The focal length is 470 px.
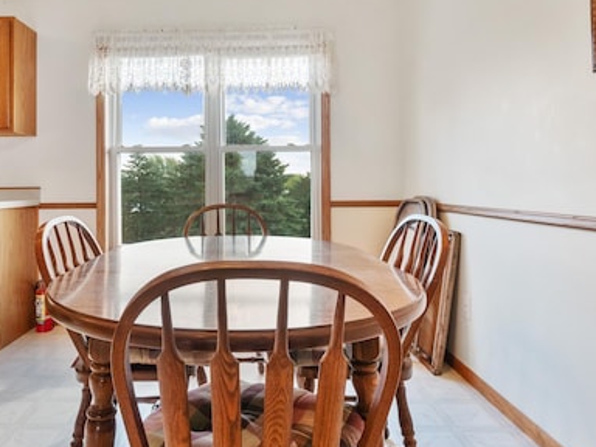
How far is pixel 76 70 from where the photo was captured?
120 inches

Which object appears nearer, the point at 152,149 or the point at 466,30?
the point at 466,30

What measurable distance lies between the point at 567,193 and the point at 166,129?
244 centimetres

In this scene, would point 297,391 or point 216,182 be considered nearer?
point 297,391

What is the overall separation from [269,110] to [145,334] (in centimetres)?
269

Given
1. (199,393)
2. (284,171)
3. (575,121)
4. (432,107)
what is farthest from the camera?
(284,171)

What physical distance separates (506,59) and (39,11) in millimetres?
2942

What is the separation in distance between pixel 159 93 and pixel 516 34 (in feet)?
7.34

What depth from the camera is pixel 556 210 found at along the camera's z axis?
1.73 metres

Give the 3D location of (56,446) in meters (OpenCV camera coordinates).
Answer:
(-0.90, 0.83, 1.70)

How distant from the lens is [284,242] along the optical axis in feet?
6.70

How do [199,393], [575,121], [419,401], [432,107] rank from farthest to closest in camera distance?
1. [432,107]
2. [419,401]
3. [575,121]
4. [199,393]

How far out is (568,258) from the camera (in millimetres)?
1677

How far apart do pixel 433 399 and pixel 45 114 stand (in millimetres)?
2931

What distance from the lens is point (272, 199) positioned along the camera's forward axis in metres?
3.33

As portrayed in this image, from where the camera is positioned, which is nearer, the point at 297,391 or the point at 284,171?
the point at 297,391

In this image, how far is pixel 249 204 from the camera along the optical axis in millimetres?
3292

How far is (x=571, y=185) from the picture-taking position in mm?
1640

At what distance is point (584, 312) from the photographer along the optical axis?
162 centimetres

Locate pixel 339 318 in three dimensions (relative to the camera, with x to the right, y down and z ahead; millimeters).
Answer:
(57, 143, 740)

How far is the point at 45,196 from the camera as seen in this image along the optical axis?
3086 mm

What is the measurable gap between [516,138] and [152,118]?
7.53ft

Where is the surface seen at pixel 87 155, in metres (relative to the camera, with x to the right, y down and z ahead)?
(-1.49, -0.48, 3.10)
